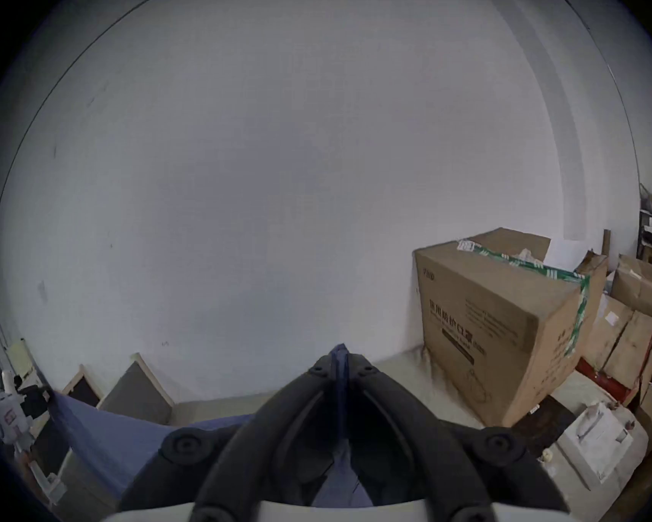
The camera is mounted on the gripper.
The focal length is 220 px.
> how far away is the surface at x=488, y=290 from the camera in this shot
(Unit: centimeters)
44.4cm.
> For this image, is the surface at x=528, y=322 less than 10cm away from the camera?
No.
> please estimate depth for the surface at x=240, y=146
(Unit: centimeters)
68.5cm.
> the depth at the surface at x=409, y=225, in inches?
32.3in.
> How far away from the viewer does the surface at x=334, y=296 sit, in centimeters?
86.5cm.
